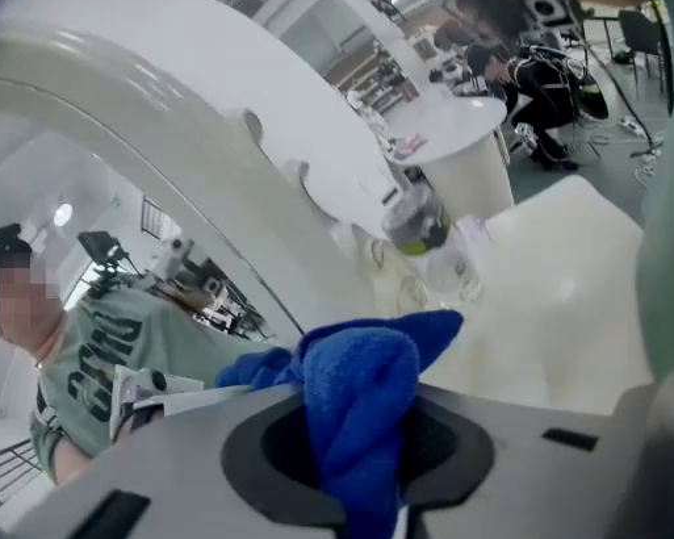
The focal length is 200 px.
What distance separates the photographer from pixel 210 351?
39.4cm

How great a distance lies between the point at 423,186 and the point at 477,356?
21.1cm

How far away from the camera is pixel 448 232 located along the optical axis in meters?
0.16

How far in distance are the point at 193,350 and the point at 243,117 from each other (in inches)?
17.63

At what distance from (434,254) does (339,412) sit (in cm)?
15.3

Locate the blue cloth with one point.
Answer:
[367,350]

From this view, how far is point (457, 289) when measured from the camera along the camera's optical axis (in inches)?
7.93

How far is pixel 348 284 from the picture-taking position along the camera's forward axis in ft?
0.47

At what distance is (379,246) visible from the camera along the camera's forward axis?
0.23 meters

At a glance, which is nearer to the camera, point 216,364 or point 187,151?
point 187,151

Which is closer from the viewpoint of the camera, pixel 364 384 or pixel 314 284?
pixel 364 384

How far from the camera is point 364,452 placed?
0.06 metres

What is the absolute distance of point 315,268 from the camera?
129 millimetres

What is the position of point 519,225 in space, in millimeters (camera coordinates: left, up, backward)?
(-350, 90, -293)

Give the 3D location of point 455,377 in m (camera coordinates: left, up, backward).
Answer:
(-0.146, -0.135, -0.202)

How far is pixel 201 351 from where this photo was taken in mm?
378

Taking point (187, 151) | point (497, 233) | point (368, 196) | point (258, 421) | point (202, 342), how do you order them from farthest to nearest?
point (202, 342) → point (497, 233) → point (368, 196) → point (187, 151) → point (258, 421)

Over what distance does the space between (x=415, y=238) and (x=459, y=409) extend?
0.433 feet
